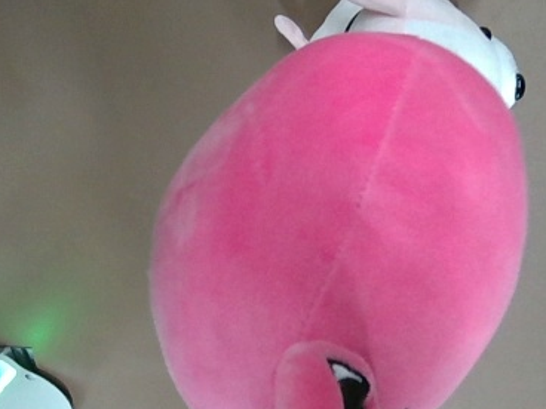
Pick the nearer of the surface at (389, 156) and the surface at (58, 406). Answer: The surface at (389, 156).
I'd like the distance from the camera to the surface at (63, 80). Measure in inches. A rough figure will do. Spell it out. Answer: Twenty-two inches.
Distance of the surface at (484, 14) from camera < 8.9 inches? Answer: No.
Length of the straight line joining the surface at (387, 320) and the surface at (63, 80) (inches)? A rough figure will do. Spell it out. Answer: Eighteen inches.
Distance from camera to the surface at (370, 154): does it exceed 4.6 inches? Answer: Yes.
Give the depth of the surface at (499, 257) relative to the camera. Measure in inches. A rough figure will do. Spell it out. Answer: Eight inches.
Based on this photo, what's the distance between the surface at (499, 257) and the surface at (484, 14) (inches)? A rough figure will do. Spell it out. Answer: Twelve inches.
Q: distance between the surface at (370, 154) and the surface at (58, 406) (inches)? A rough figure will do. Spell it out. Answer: Twenty-nine inches.
